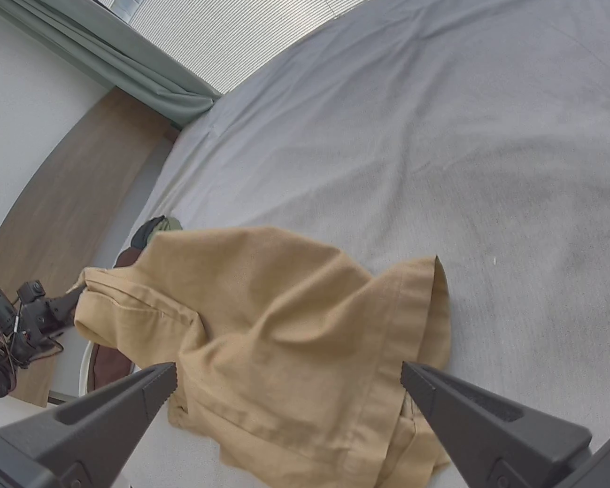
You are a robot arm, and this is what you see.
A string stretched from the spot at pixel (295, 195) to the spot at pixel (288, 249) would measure 15.8 centimetres.
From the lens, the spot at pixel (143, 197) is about 100.9 centimetres away.
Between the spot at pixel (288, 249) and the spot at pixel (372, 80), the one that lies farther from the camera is the spot at pixel (372, 80).
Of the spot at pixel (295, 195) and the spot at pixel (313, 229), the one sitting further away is the spot at pixel (295, 195).
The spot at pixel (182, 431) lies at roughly 23.9 centimetres from the camera.
